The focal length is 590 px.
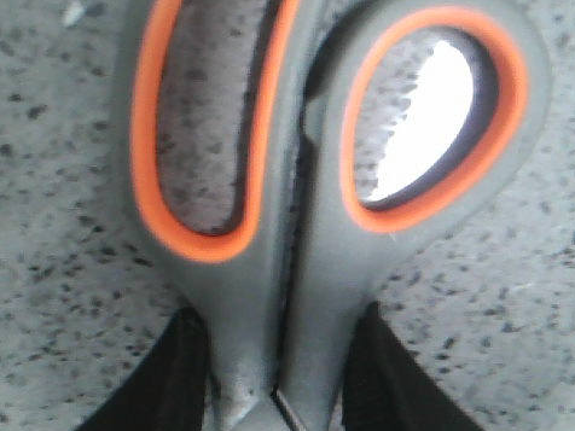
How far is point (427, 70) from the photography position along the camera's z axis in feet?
0.381

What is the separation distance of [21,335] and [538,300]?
10.9cm

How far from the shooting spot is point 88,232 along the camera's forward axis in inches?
4.80

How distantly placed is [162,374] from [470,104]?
3.01 inches

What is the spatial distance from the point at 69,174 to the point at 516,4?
0.094m

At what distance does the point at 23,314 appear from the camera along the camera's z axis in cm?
12.5

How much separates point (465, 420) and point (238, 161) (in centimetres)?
6.4

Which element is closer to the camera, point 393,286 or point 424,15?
point 424,15

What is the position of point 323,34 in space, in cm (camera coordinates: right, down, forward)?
(0.7, -3.4, 11.1)

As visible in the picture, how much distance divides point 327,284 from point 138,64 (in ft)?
0.170

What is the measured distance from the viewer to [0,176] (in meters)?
0.119

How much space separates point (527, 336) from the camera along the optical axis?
13.0 centimetres

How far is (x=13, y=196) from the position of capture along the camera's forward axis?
120 mm

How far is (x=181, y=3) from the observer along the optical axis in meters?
0.112

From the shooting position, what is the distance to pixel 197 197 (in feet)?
0.395

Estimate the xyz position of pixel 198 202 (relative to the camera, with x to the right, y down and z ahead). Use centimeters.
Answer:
(-1.8, -0.3, 12.1)

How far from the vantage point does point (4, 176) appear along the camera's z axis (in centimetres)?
11.9

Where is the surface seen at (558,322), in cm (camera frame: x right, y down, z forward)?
(5.8, 2.3, 13.0)

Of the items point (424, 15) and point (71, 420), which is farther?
point (71, 420)
